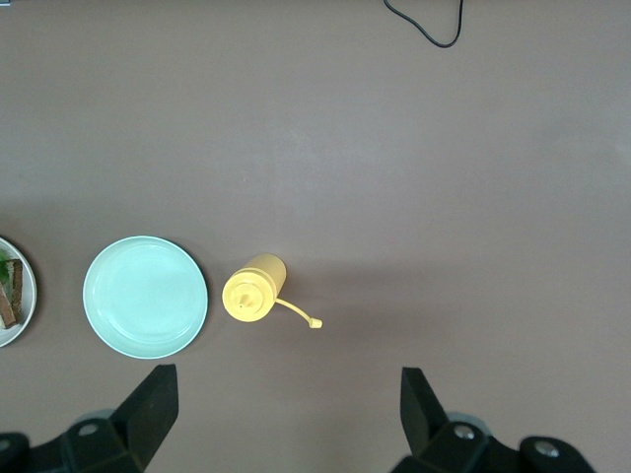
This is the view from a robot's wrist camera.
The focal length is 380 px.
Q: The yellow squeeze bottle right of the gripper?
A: Nope
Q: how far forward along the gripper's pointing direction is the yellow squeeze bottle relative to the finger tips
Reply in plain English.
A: Around 28.1 cm forward.
